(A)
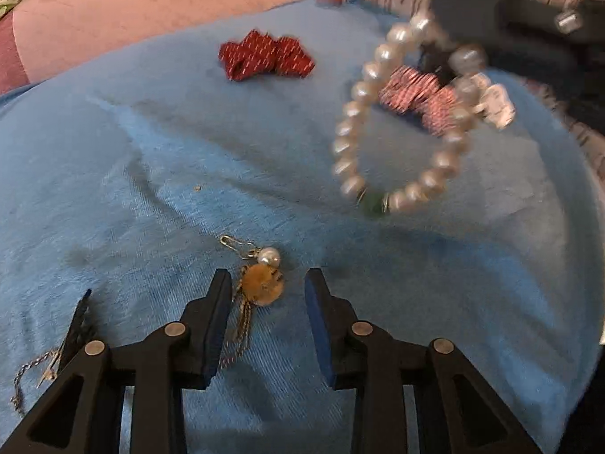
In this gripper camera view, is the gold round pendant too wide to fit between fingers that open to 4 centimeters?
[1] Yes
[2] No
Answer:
[2]
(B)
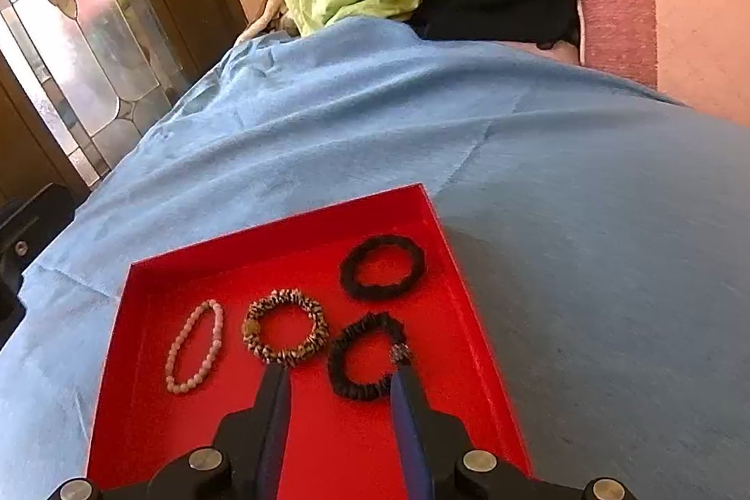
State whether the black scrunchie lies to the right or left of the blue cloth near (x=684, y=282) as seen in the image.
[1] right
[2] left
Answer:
[2]
